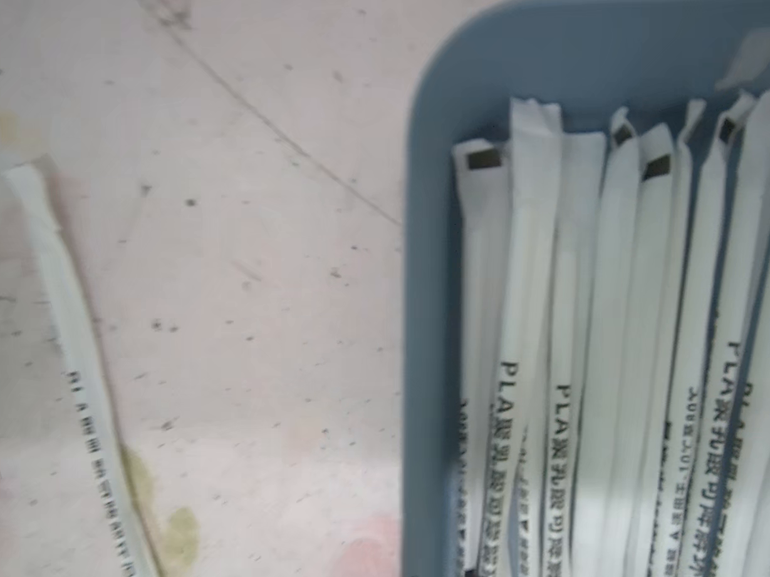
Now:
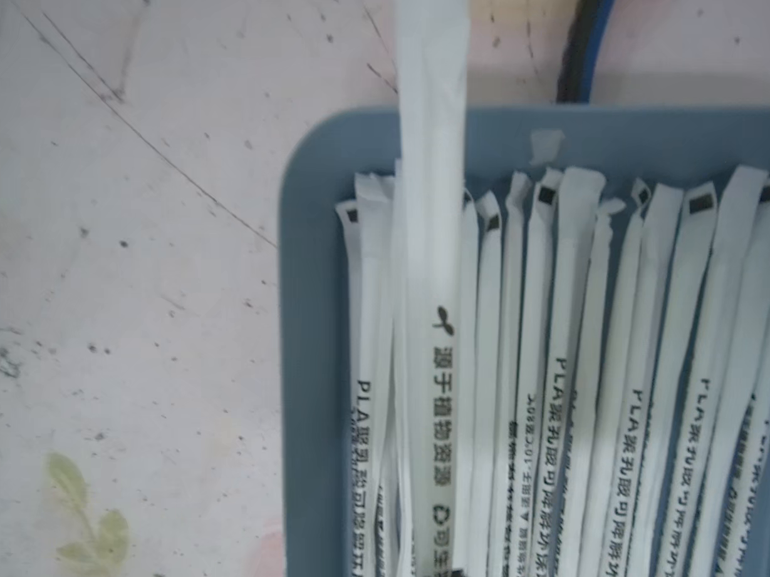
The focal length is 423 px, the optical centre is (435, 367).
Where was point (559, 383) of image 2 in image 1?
[730, 373]
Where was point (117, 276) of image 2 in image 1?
[184, 241]
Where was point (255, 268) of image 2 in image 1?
[344, 231]
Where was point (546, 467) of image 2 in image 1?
[706, 477]
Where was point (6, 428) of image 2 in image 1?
[65, 414]
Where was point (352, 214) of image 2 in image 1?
[476, 157]
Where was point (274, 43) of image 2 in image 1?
out of view
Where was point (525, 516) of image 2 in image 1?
[675, 535]
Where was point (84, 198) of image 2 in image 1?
[145, 148]
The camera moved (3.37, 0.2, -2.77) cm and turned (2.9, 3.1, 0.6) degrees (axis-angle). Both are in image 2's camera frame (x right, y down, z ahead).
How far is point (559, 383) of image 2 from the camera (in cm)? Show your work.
In image 1: (730, 373)
Lens distortion: small
Without the rotation = (730, 373) rotated by (-2.9, -3.1, -0.6) degrees = (698, 391)
Disparity in x = 698 - 559 = 139 px
Pixels from centre = 698 - 435 = 263 px
Depth = (focal length * move right - pixels from centre * move ahead) / disparity = (423 * 3.37 - 263 * (-2.77)) / 139 = (1425.51 - (-728.51)) / 139 = 2154.02 / 139 = 15.5 cm
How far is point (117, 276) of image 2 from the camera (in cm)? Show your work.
In image 1: (184, 241)
Lens distortion: small, but non-square pixels can throw off triangulation
Depth ~ 17.2 cm
